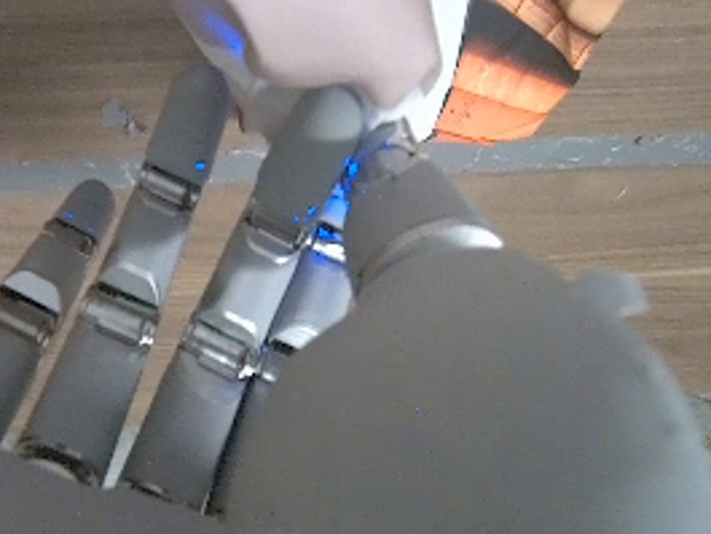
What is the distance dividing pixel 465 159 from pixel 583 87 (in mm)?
56

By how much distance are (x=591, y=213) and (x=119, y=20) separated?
283mm

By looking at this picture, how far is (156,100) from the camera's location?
0.263 m

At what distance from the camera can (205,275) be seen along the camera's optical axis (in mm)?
353

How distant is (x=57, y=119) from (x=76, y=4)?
0.051 meters

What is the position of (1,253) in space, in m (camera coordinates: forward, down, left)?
(0.298, -0.009, 0.196)

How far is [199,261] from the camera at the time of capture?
343mm

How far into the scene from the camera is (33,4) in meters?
0.218

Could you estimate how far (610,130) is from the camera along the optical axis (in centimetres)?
35.1

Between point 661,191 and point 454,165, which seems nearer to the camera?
point 454,165

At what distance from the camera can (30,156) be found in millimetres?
263

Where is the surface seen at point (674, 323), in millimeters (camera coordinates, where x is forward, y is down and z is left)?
(520, 44, -226)

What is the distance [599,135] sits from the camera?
1.154 ft

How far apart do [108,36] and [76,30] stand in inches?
0.50

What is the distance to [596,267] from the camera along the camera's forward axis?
1.440 ft

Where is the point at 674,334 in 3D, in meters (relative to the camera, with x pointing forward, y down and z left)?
(0.533, 0.053, -0.233)

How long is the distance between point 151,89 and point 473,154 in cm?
16.6

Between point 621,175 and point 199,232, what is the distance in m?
0.230

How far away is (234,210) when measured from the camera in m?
0.321
